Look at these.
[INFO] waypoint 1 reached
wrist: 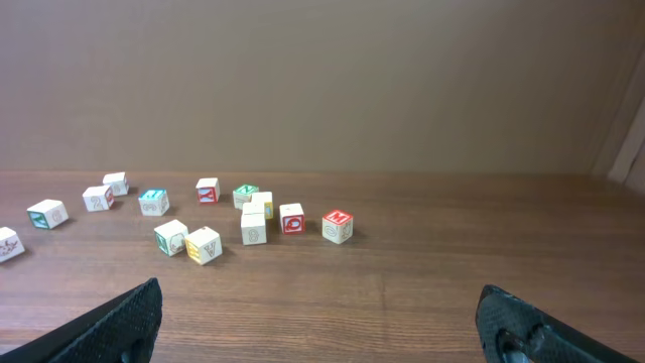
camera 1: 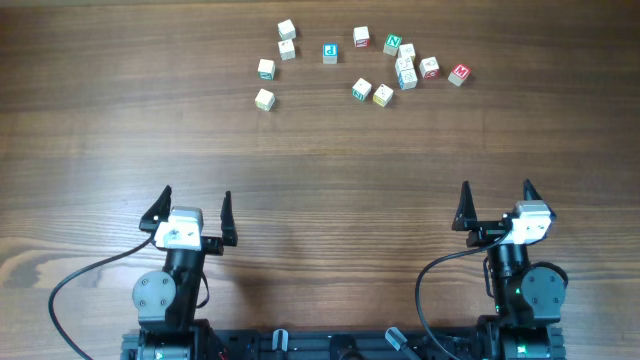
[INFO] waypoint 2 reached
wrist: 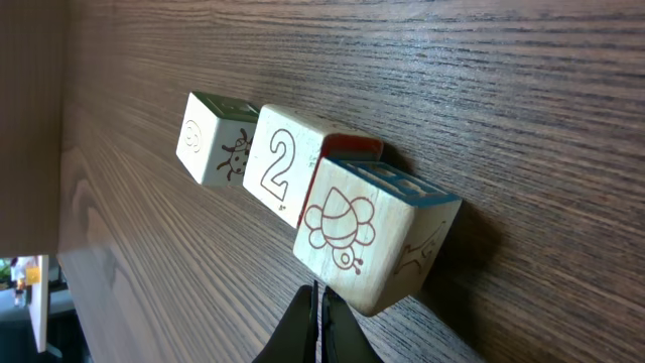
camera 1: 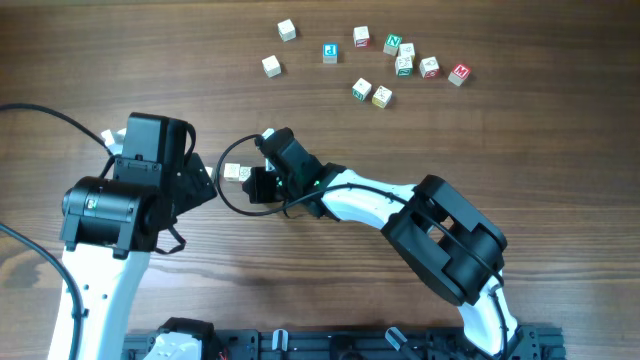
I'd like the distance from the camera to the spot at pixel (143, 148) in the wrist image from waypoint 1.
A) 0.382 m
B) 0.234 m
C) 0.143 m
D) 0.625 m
D) 0.625 m
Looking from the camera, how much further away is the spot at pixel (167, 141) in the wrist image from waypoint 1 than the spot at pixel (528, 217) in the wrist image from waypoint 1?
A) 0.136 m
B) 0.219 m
A) 0.136 m
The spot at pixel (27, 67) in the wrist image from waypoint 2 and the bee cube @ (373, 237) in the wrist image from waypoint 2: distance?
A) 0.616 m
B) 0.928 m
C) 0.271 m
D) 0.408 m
A) 0.616 m
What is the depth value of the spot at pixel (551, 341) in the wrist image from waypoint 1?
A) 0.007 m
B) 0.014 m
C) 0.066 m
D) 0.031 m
C) 0.066 m
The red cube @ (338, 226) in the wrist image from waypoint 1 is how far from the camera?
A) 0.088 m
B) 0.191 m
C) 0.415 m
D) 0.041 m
C) 0.415 m
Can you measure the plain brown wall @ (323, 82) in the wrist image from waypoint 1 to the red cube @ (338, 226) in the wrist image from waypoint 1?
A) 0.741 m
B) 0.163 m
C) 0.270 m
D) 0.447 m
C) 0.270 m
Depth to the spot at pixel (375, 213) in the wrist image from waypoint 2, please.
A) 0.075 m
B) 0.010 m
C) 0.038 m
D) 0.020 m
A) 0.075 m
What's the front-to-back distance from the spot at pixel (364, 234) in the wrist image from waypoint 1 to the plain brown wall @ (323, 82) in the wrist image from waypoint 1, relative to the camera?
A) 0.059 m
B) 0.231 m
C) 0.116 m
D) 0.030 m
C) 0.116 m
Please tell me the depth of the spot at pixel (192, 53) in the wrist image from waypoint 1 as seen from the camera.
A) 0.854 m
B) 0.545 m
B) 0.545 m
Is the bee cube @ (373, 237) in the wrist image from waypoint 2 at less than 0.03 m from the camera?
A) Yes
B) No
B) No
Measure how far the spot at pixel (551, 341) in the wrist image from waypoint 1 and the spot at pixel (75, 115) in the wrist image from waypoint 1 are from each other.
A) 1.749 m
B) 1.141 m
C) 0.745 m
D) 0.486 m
C) 0.745 m
